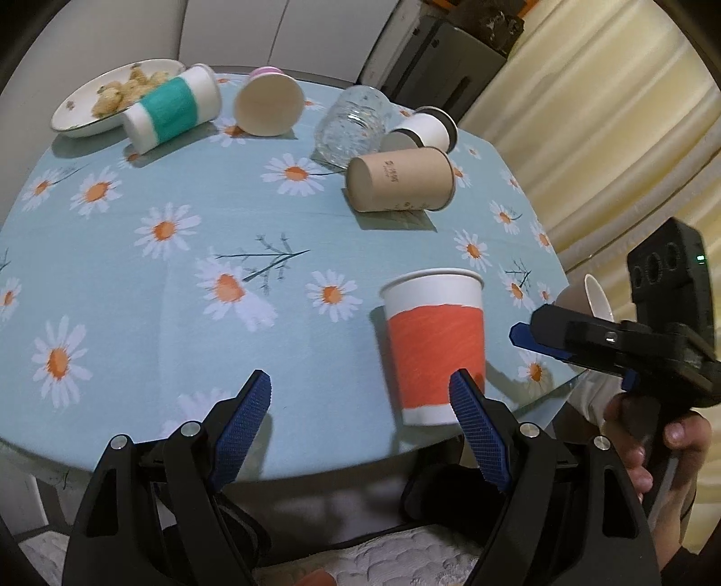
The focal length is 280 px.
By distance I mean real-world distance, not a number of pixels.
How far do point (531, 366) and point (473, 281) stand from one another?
0.17 metres

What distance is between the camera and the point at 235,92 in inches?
10.60

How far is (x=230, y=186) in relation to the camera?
209 millimetres

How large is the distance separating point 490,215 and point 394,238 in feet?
0.62

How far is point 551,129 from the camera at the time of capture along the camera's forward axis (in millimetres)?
722

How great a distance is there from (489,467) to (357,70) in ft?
5.56

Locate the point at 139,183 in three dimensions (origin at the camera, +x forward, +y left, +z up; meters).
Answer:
(0.173, 0.200, 0.106)

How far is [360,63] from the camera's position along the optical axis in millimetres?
1090

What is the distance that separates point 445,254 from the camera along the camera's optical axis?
0.27 m

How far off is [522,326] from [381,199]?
154 mm

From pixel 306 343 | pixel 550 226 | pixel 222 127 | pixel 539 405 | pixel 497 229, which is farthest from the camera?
pixel 550 226

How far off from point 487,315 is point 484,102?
1139 mm

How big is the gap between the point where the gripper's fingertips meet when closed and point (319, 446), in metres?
0.07

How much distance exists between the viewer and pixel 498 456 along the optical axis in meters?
0.07

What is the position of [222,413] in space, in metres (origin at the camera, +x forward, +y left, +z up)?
(0.084, 0.049, -0.039)

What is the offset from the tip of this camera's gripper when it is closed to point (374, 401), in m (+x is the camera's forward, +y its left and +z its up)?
(0.052, -0.009, -0.034)

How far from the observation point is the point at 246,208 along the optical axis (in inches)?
8.12

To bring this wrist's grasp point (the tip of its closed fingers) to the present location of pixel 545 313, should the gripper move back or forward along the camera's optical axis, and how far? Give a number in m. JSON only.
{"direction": "back", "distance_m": 0.024}

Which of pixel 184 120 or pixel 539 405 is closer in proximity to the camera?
pixel 184 120

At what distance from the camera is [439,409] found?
0.15 meters

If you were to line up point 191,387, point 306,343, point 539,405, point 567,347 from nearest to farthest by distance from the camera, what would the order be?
1. point 567,347
2. point 191,387
3. point 306,343
4. point 539,405

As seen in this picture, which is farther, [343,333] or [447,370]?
[343,333]

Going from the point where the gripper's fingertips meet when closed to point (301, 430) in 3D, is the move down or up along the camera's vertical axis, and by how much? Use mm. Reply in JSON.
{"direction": "down", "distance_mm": 45}

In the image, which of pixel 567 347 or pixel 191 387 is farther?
pixel 191 387

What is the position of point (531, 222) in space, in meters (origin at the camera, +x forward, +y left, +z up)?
(0.410, -0.298, 0.139)

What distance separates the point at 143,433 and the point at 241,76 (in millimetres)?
460

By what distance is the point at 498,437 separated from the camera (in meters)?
0.07
